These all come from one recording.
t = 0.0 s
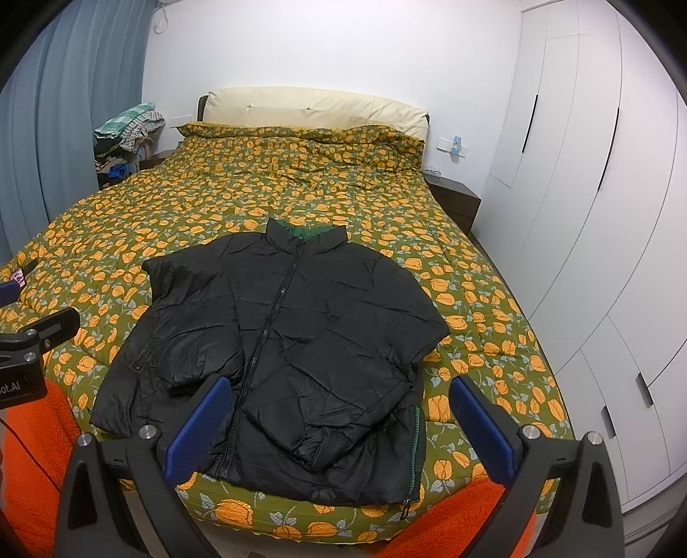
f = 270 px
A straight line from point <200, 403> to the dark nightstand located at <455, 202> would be 75.4 in long.
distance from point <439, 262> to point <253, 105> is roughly 65.9 in
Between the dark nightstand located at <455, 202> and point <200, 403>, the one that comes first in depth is point <200, 403>.
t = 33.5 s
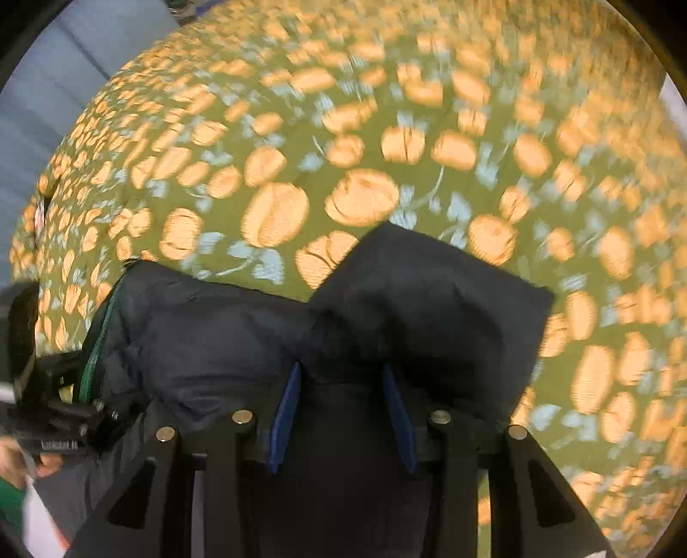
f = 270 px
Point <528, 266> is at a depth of 6.9 in.
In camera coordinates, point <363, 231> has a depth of 7.7 in.
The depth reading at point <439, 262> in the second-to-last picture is 28.7 in.
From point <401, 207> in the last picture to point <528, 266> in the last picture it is 4.5 in.
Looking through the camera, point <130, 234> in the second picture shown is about 9.2 in away.
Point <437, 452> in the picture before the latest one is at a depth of 11.8 in.
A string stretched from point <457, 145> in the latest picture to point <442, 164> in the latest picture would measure 1.2 in.
